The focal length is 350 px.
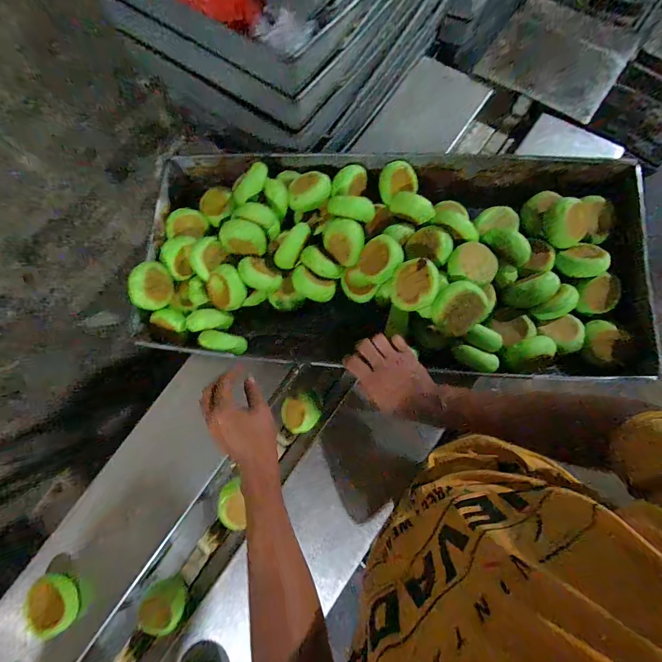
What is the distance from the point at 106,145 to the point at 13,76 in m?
0.162

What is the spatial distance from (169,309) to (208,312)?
3.02 inches

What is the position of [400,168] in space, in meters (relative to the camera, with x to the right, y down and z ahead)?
(0.121, -0.282, 0.600)

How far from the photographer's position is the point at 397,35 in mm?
692

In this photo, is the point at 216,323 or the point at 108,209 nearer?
the point at 216,323

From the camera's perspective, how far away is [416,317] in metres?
0.553

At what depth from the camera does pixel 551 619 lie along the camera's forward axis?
0.611ft

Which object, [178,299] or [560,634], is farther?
[178,299]

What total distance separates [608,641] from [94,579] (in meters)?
0.727

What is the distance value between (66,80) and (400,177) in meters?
0.652

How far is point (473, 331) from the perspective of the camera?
52.2 cm

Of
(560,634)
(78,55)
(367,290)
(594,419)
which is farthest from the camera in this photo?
(78,55)

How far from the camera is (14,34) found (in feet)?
1.964

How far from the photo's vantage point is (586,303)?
551 millimetres

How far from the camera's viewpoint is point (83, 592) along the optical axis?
1.871ft

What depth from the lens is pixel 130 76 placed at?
2.315ft

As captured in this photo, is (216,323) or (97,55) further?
(97,55)

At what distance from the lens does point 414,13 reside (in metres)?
0.700

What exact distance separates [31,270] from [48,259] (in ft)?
0.143

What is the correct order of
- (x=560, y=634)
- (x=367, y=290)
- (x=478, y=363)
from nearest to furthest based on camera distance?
(x=560, y=634)
(x=478, y=363)
(x=367, y=290)

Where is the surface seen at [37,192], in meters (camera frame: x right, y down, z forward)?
(-0.616, -0.291, 0.746)

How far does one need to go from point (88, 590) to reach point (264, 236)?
2.134 ft

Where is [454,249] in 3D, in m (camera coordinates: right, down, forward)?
(0.194, -0.128, 0.539)
